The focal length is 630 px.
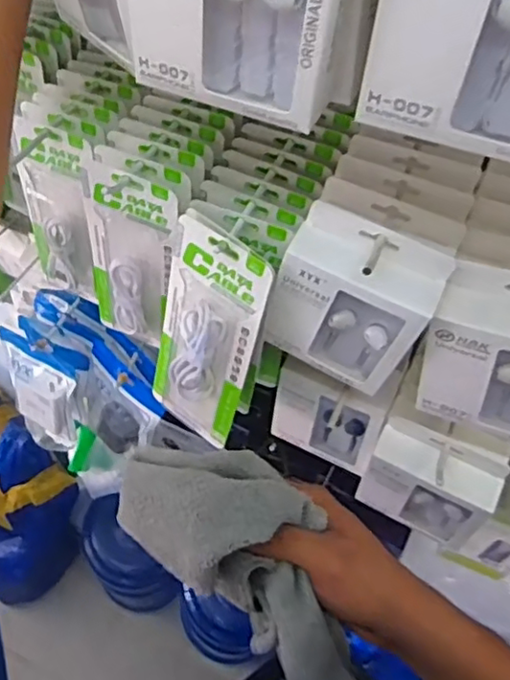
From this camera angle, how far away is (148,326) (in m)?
0.531

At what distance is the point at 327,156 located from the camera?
0.465m

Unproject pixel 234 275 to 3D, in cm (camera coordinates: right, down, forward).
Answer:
(-1.6, -4.5, 41.3)

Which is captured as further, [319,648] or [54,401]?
[54,401]

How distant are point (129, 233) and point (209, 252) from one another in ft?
0.258

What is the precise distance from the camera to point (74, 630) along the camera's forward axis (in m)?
1.713

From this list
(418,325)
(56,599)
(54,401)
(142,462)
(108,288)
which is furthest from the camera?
(56,599)

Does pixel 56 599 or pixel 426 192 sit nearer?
pixel 426 192

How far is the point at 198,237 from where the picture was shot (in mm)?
415

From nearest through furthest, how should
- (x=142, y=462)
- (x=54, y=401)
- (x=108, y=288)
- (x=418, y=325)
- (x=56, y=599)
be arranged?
(x=418, y=325)
(x=142, y=462)
(x=108, y=288)
(x=54, y=401)
(x=56, y=599)

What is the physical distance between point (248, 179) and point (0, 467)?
1.170 m

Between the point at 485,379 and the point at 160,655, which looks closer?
the point at 485,379

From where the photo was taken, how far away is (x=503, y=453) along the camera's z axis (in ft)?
1.702

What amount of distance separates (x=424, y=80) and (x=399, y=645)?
13.49 inches

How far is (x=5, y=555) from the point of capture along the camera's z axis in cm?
147.7

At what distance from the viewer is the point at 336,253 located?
38.6 centimetres

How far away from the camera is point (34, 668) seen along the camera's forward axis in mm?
1652

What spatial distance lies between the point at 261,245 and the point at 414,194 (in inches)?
4.16

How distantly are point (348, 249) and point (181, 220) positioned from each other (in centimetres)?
11.3

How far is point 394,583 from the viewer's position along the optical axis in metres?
0.414

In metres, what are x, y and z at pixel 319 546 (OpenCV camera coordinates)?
(0.035, 0.122, 0.402)

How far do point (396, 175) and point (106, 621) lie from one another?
1660 mm

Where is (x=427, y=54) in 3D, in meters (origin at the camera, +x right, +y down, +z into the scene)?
(0.064, -0.111, 0.243)
